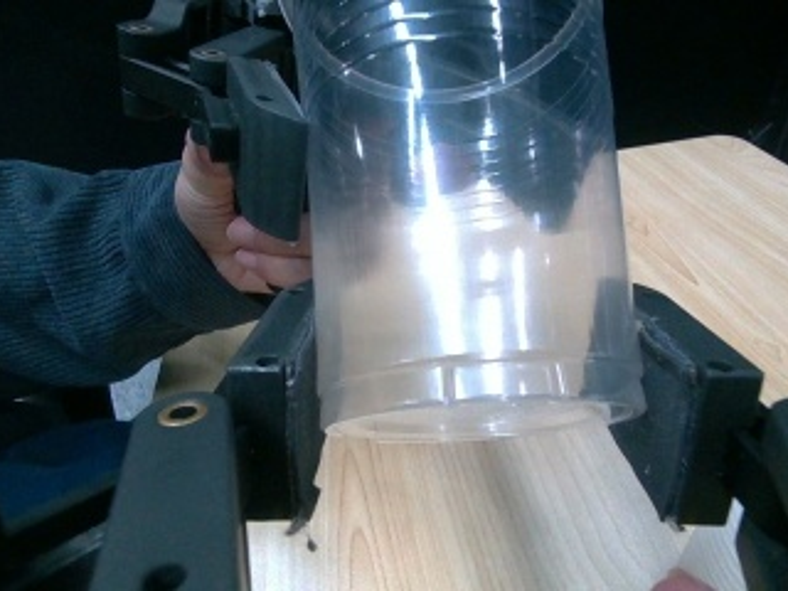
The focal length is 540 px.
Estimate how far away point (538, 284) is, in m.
0.073
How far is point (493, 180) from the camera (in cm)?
7.5
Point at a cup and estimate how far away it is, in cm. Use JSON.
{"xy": [476, 345], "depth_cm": 7.1}
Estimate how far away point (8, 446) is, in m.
0.343
